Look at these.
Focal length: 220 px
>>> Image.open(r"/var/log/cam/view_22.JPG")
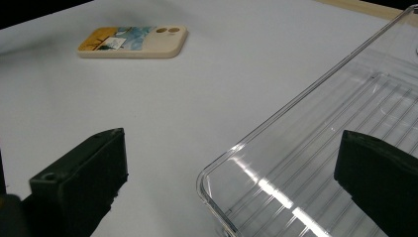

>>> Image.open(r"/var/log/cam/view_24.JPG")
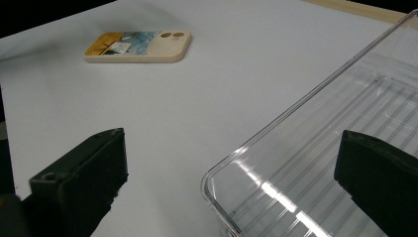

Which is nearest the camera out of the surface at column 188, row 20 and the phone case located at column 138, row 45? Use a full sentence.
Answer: Of the two, the surface at column 188, row 20 and the phone case located at column 138, row 45, the one nearest the camera is the phone case located at column 138, row 45.
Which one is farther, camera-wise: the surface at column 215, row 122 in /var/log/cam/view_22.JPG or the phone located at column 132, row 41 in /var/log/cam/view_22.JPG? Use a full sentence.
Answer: Of the surface at column 215, row 122 in /var/log/cam/view_22.JPG and the phone located at column 132, row 41 in /var/log/cam/view_22.JPG, the one with the larger depth is the phone located at column 132, row 41 in /var/log/cam/view_22.JPG.
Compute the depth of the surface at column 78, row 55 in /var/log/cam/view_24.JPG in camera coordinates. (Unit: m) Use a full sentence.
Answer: Seen from the camera, the surface at column 78, row 55 in /var/log/cam/view_24.JPG lies at a depth of 0.364 meters.
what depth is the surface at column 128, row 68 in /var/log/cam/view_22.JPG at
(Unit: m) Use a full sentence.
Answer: The surface at column 128, row 68 in /var/log/cam/view_22.JPG appears at a camera distance of 0.302 meters.
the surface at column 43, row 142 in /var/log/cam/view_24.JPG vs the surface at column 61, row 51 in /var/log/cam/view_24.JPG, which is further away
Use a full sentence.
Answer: Between the surface at column 61, row 51 in /var/log/cam/view_24.JPG and the surface at column 43, row 142 in /var/log/cam/view_24.JPG, the one that lies farther from the camera is the surface at column 61, row 51 in /var/log/cam/view_24.JPG.
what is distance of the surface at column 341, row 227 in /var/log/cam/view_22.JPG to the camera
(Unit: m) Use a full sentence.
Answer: By my estimate, the surface at column 341, row 227 in /var/log/cam/view_22.JPG is 0.148 meters from the camera.
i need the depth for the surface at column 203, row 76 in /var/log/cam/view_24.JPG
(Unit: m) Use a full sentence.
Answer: The surface at column 203, row 76 in /var/log/cam/view_24.JPG sits 0.279 meters from the camera.
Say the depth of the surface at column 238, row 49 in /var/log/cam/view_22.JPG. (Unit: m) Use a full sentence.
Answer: From where the picture was taken, the surface at column 238, row 49 in /var/log/cam/view_22.JPG is about 0.299 meters away.
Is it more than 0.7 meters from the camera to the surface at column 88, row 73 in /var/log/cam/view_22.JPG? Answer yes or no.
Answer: No.
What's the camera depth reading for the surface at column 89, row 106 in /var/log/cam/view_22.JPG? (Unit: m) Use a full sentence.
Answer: Along the camera's viewing axis, the surface at column 89, row 106 in /var/log/cam/view_22.JPG is 0.262 meters out.
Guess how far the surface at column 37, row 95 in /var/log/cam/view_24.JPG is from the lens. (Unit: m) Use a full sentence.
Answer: The surface at column 37, row 95 in /var/log/cam/view_24.JPG appears at a camera distance of 0.303 meters.
